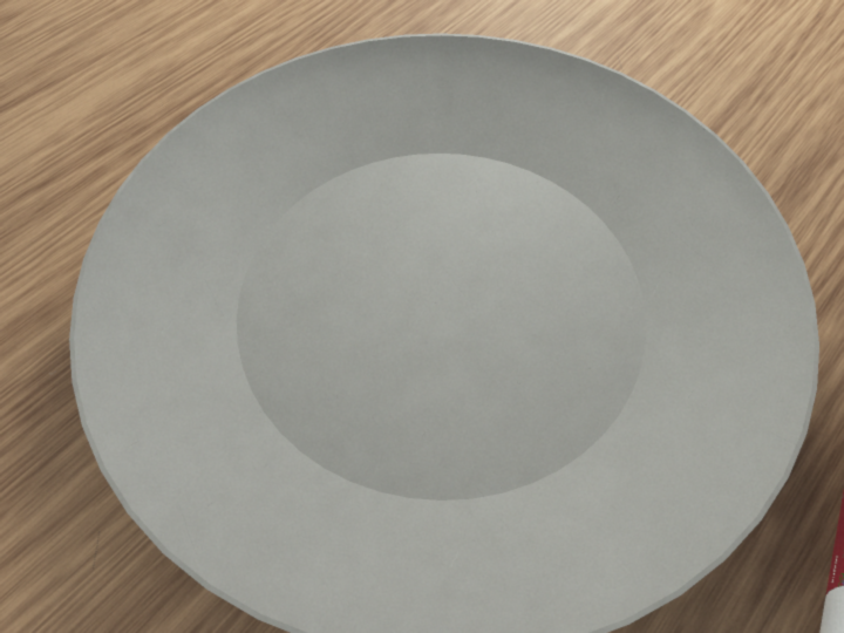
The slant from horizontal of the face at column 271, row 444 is 23 deg.
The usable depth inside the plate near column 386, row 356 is 0.03 metres.
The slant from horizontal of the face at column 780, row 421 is 33 deg.
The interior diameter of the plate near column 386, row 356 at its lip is 0.27 metres.
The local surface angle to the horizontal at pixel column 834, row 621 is 87 deg.
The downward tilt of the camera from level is 58 deg.
